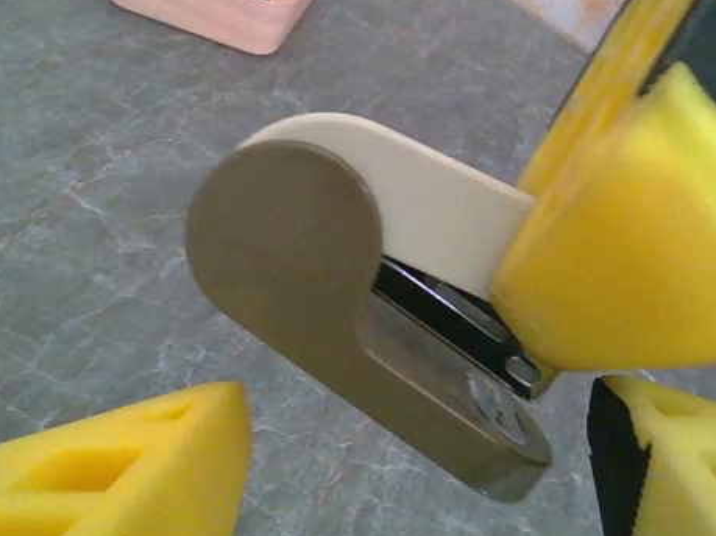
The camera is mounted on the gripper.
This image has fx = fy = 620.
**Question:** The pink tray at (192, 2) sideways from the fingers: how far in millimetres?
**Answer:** 146mm left.

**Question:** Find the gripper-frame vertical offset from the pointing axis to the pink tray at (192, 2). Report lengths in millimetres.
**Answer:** 6mm up.

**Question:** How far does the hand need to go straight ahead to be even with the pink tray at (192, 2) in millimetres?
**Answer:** 333mm.

